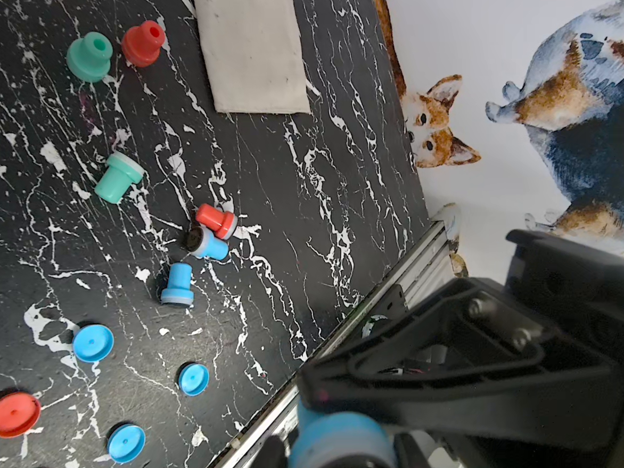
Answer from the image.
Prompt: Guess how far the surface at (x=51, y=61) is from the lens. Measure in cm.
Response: 28.3 cm.

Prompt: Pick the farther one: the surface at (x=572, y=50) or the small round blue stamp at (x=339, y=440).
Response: The surface at (x=572, y=50).

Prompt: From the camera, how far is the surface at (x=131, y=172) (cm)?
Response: 29.2 cm.

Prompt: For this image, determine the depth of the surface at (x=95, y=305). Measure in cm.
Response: 29.1 cm.

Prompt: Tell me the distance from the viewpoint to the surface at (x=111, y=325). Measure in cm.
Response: 29.8 cm.

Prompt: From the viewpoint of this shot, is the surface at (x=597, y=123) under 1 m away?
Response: Yes.

